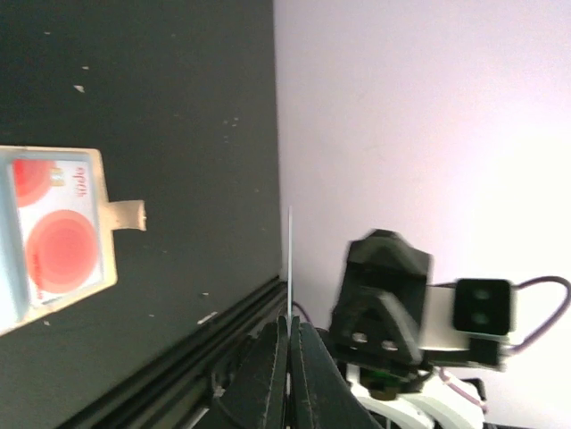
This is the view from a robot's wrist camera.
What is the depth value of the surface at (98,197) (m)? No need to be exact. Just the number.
0.26
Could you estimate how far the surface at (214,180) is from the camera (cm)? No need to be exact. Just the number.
44
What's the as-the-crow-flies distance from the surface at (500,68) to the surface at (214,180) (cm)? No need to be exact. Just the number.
61
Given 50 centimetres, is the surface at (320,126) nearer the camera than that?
no
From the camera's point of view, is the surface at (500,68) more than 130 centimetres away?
no
